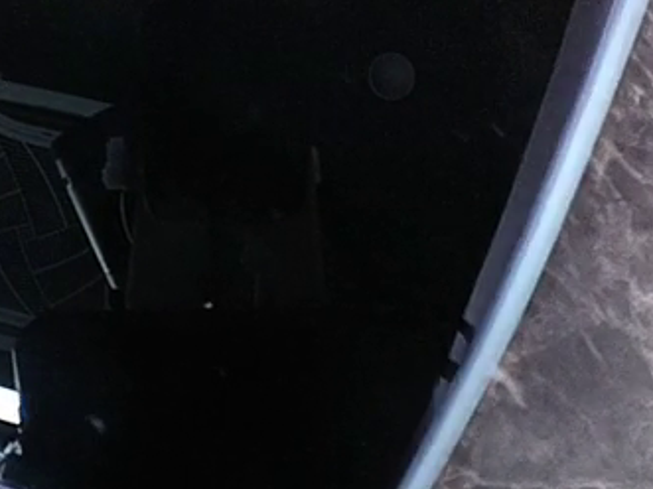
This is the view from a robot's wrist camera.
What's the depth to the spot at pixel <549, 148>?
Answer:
7.2 cm from the camera.
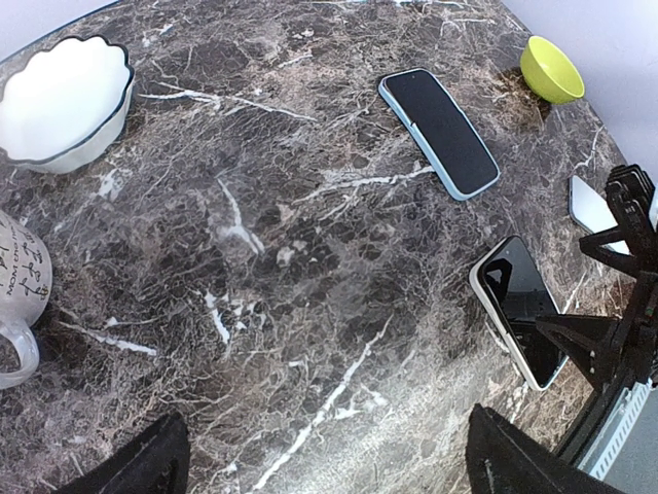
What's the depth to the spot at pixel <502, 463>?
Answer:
6.9 cm from the camera.
